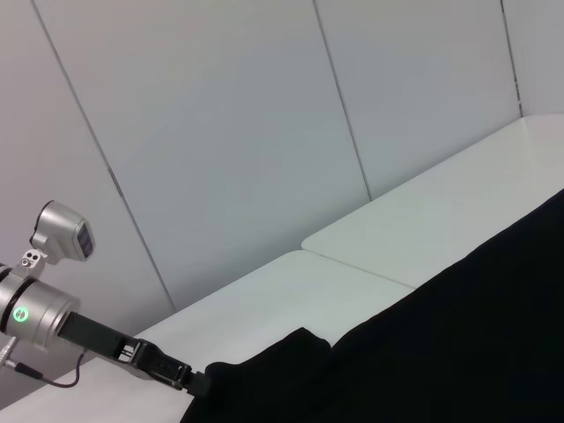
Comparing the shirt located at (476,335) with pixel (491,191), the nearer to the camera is the shirt located at (476,335).
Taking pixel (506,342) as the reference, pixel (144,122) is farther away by 287 mm.
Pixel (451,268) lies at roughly 625 mm from the camera.
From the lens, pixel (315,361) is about 545 mm away.
